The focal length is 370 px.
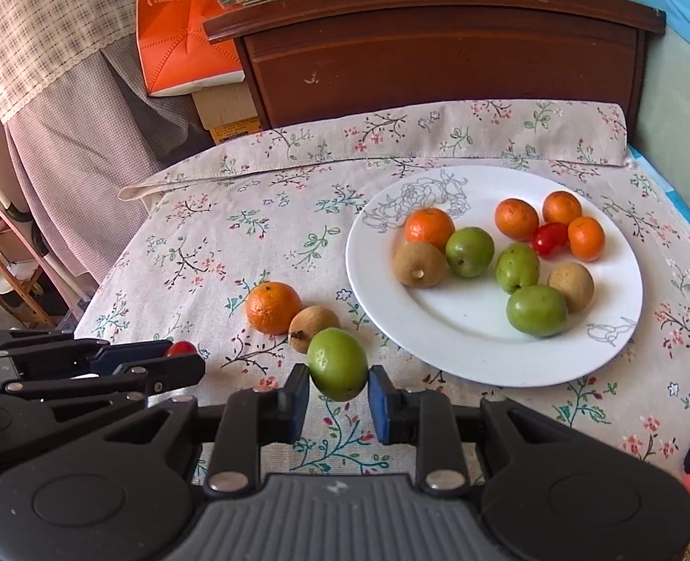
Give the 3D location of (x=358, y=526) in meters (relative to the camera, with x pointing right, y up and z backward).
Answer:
(0.002, -0.037, -0.046)

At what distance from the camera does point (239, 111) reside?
0.502m

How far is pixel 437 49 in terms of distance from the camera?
0.303 metres

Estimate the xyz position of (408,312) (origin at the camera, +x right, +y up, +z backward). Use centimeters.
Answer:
(3.6, -1.8, -20.4)

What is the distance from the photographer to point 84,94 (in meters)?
0.392

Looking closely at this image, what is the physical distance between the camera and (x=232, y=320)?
0.789ft

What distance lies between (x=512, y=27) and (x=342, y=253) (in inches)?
11.13

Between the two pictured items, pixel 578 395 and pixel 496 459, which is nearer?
pixel 496 459

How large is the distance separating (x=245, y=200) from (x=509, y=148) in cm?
26.9

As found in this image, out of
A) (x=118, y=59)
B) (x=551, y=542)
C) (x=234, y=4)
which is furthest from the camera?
(x=118, y=59)

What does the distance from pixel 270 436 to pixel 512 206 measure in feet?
0.690

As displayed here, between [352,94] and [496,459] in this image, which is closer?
[496,459]

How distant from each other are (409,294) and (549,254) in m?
0.100

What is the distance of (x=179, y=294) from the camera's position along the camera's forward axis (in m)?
0.268

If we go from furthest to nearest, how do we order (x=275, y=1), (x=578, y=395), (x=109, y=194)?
(x=109, y=194) → (x=275, y=1) → (x=578, y=395)

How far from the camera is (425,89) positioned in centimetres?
33.8

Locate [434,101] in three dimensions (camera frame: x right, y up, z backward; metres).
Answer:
(0.094, 0.187, -0.346)

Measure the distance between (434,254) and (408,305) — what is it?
3.3 centimetres

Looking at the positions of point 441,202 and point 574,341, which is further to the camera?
point 441,202

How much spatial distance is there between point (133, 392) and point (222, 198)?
26.7cm

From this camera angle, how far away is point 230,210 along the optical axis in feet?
1.098

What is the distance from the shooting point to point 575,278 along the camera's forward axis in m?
0.179

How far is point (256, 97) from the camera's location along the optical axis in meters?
0.374
